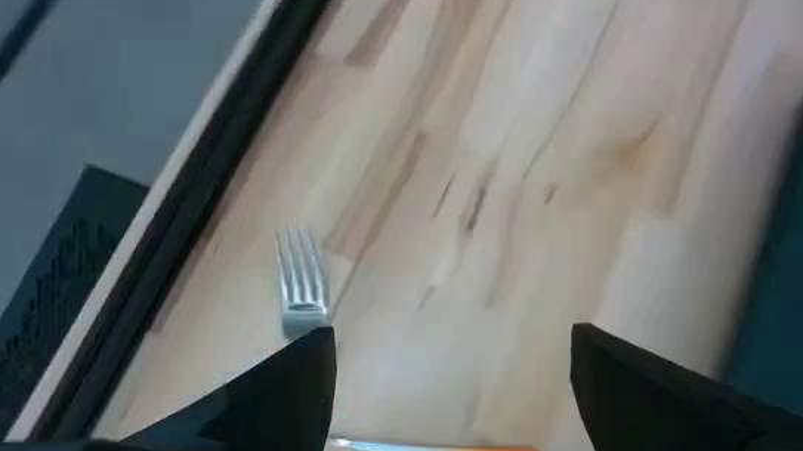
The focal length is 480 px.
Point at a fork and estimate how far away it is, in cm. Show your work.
Location: (305, 283)
Edge pixels: (280, 284), (327, 280)
Apparent size = sqrt((327 - 280)**2 + (284 - 280)**2) = 47 px
Real size ~ 2.7 cm
Depth = focal length * real size / apparent size = 480 * 2.7 / 47 = 27.6 cm
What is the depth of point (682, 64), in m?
0.29
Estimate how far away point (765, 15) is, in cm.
28.9
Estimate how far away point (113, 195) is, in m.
0.60
